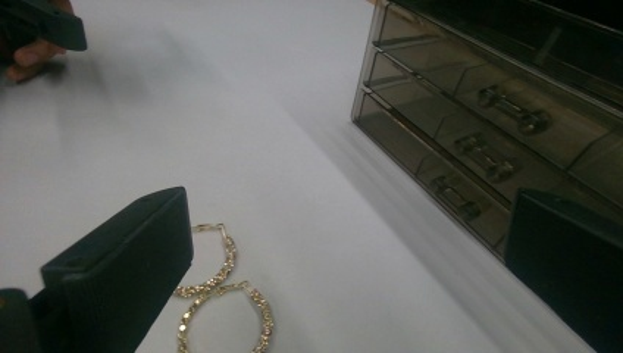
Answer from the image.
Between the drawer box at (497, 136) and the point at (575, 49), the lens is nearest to the drawer box at (497, 136).
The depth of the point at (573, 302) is 2.7 inches.
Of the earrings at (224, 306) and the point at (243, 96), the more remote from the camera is the point at (243, 96).
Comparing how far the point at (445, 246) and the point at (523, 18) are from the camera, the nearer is the point at (445, 246).
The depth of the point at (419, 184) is 9.3 inches.
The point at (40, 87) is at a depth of 10.7 inches.
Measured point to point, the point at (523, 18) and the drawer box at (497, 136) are 5.5 inches apart.
